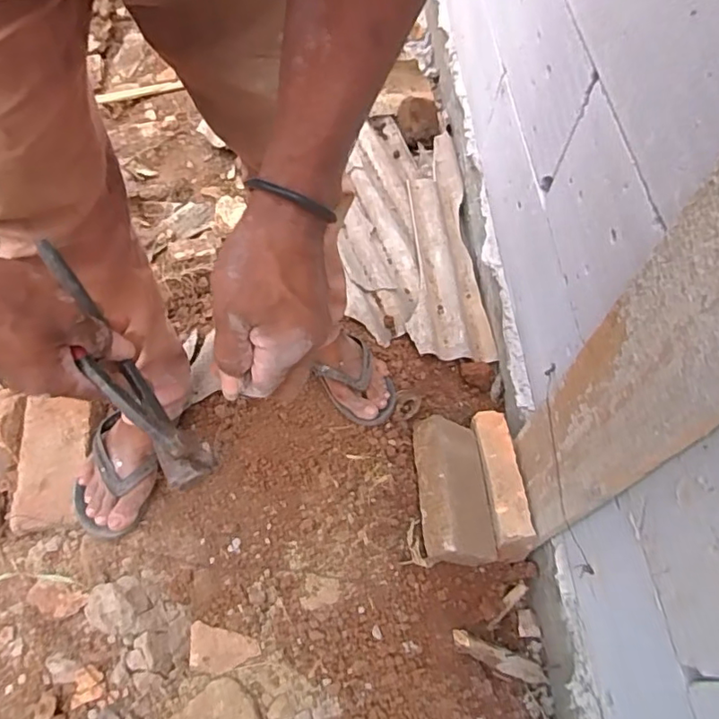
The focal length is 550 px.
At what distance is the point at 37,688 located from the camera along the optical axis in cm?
63.8

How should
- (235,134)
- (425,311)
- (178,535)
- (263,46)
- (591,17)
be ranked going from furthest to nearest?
(425,311) > (178,535) > (591,17) > (235,134) > (263,46)

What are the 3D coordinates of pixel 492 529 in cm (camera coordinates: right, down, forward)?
(19.1, 24.4, 79.6)

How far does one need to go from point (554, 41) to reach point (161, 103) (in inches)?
34.10

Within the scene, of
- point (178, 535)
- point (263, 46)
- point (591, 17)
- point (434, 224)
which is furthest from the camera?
point (434, 224)

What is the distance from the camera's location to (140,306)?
61.8cm

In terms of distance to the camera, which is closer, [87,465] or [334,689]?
[334,689]

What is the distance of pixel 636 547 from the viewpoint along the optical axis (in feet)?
1.903

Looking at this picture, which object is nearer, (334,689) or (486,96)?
(334,689)

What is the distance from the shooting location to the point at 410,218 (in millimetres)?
1158

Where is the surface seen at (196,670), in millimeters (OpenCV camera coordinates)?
(-190, 363, 648)

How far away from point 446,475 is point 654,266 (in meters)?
0.401

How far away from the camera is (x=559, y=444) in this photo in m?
0.714

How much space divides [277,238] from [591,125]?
20.50 inches

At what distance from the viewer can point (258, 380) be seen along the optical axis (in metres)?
0.337

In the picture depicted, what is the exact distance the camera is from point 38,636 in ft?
2.191

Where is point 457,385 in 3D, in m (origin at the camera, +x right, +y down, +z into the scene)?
(0.178, 0.046, 1.006)

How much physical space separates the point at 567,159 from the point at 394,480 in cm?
50.1

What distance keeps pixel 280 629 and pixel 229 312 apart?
509 mm

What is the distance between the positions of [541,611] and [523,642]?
0.179 feet

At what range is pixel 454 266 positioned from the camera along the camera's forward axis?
1.111m

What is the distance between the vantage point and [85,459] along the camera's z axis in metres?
0.772

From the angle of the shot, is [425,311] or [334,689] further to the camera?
[425,311]
